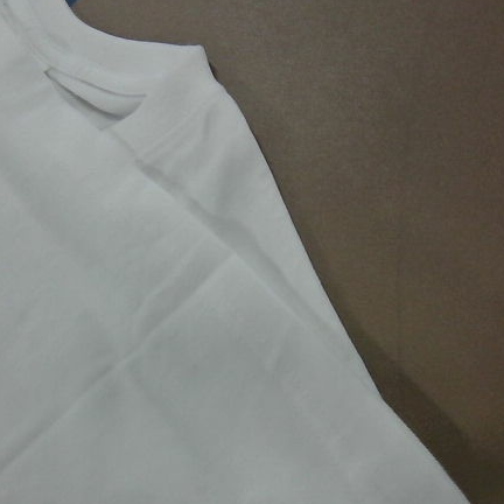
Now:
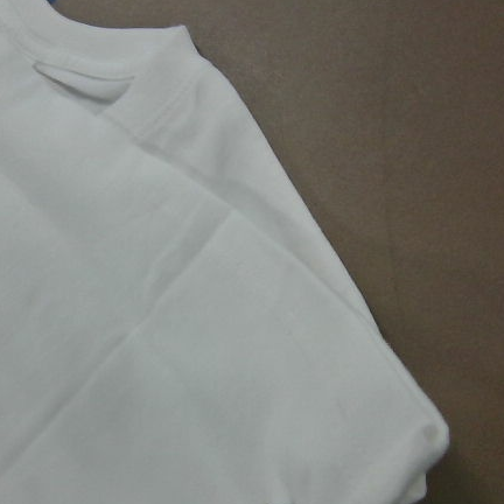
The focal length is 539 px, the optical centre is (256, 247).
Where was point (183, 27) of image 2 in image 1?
[201, 47]
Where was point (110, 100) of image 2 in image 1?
[119, 116]
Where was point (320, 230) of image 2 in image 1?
[322, 284]
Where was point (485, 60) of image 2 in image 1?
out of view
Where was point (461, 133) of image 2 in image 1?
[485, 194]
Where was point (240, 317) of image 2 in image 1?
[229, 369]
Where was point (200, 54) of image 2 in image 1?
[214, 77]
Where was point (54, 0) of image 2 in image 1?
[73, 2]
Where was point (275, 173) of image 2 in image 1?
[281, 215]
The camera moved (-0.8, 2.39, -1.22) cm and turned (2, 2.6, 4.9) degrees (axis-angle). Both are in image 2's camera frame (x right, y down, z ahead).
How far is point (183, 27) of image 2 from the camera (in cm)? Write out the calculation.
Match in image 1: (201, 47)
Lens distortion: small
Corrected for the turn = (201, 47) rotated by (-2, -2.6, -4.9) degrees = (161, 73)
Disparity in y = 73 - 27 = 46 px
Pixels from centre = 73 - 247 = -174 px
Depth = (focal length * move down - pixels from centre * move ahead) / disparity = (539 * 2.39 - (-174) * (-1.22)) / 46 = (1288.21 - 212.28) / 46 = 1075.93 / 46 = 23.4 cm
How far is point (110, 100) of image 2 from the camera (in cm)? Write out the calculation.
Match in image 1: (119, 116)
Lens distortion: small
Corrected for the turn = (119, 116) rotated by (-2, -2.6, -4.9) degrees = (84, 147)
Disparity in y = 147 - 100 = 47 px
Pixels from centre = 147 - 247 = -100 px
Depth = (focal length * move down - pixels from centre * move ahead) / disparity = (539 * 2.39 - (-100) * (-1.22)) / 47 = (1288.21 - 122) / 47 = 1166.21 / 47 = 24.8 cm
